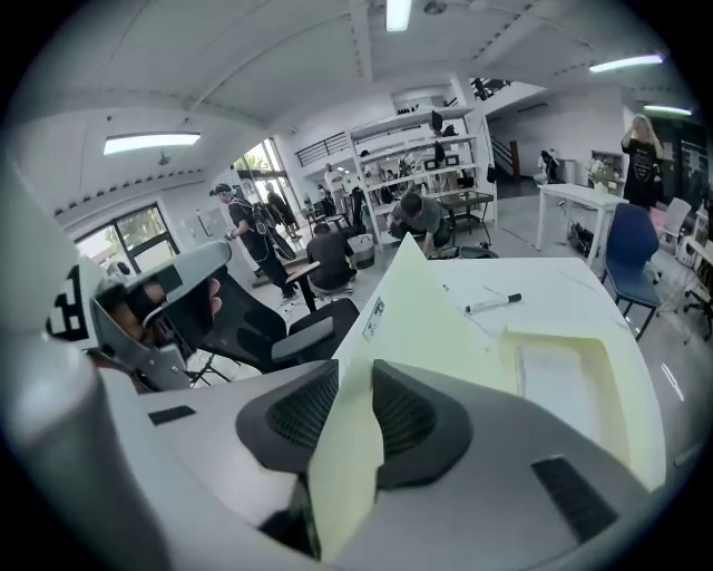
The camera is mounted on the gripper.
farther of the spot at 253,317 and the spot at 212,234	The spot at 212,234.
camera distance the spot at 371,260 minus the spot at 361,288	1.0 feet.
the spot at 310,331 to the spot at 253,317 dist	1.7 feet.
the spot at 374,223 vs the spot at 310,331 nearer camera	The spot at 310,331.
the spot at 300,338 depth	1.7 feet.
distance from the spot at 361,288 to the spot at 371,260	1.7 feet.
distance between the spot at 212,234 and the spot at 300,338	11.6 feet.
